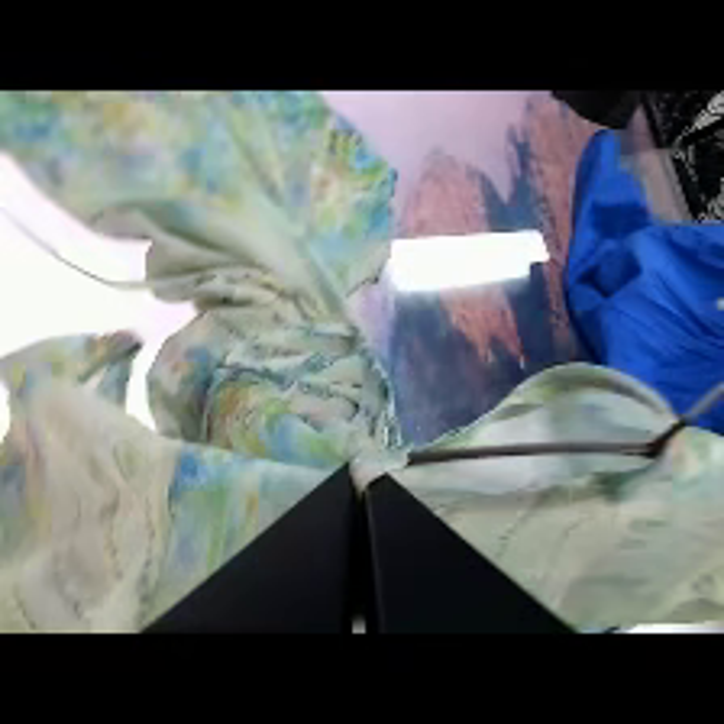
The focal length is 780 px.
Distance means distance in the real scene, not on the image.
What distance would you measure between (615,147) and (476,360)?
39.7 centimetres

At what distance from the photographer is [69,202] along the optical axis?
1.841ft

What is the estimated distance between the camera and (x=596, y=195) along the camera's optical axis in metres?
0.923

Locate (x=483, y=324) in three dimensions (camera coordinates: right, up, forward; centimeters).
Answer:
(14.5, 5.0, 77.5)

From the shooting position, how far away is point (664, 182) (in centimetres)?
104.5

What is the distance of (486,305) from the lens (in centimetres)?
78.5

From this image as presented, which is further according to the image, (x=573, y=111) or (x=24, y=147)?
(x=573, y=111)

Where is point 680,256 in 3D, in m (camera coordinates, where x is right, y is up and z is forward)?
(0.373, 0.128, 0.845)

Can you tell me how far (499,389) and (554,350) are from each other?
0.342 feet

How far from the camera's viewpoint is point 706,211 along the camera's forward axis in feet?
3.377

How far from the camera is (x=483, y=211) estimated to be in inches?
32.27

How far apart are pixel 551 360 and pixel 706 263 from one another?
0.674 feet

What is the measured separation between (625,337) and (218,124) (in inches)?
18.16

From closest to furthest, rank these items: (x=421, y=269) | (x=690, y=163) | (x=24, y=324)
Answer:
(x=24, y=324) < (x=421, y=269) < (x=690, y=163)

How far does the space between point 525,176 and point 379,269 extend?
276 millimetres

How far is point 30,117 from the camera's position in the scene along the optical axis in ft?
1.833

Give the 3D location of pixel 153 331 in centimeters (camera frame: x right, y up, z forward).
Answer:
(-13.6, 3.2, 57.2)

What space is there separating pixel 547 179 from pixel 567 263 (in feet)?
0.343

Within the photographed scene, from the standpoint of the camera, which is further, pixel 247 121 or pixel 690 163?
pixel 690 163

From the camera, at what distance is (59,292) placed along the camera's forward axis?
0.542m

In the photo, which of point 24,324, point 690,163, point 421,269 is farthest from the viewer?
point 690,163

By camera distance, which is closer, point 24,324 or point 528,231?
point 24,324

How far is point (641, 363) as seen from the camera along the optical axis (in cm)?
80.5
